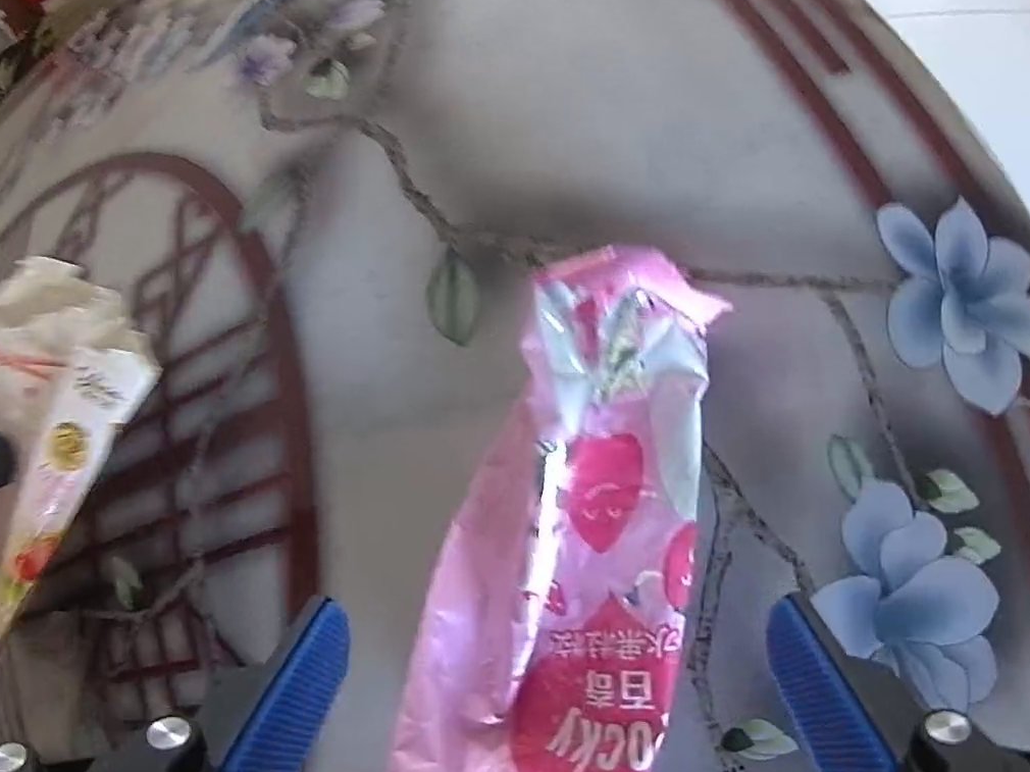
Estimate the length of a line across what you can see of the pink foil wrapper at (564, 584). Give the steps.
Real size ≈ 5.1 cm
Opposite edges: (439, 557), (682, 610)
Apparent size = √((682 − 439)² + (610 − 557)²) = 249 px
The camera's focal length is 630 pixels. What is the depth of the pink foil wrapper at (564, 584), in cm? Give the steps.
Distance = focal length × real size / apparent size = 630 × 5.1 / 249 = 12.9 cm
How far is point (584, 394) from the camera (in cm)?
12.6
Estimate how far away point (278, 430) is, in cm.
18.2
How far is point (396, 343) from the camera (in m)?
0.18
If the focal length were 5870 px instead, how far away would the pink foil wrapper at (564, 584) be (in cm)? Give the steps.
Distance = focal length × real size / apparent size = 5870 × 5.1 / 249 = 120.2 cm
